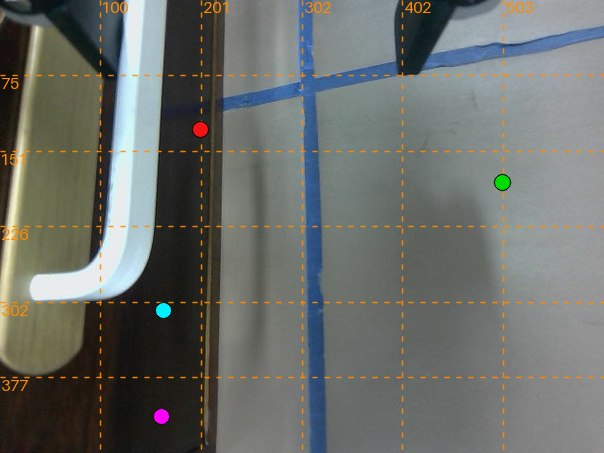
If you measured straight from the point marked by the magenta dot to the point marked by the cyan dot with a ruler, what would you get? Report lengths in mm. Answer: 53 mm
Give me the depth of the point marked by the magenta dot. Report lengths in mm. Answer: 223 mm
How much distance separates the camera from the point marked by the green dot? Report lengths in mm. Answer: 256 mm
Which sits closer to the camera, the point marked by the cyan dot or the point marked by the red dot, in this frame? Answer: the point marked by the cyan dot
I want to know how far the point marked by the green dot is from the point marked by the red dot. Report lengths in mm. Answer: 190 mm
